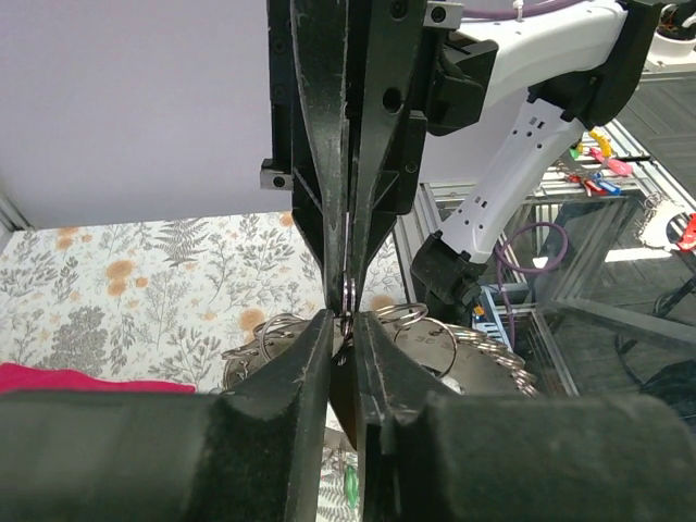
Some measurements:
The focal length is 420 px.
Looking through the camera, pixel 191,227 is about thirty-one inches away.
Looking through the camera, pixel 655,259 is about thirty-five inches away.
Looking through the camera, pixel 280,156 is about eight inches away.
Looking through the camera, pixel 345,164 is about six inches away.
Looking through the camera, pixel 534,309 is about fifty inches away.
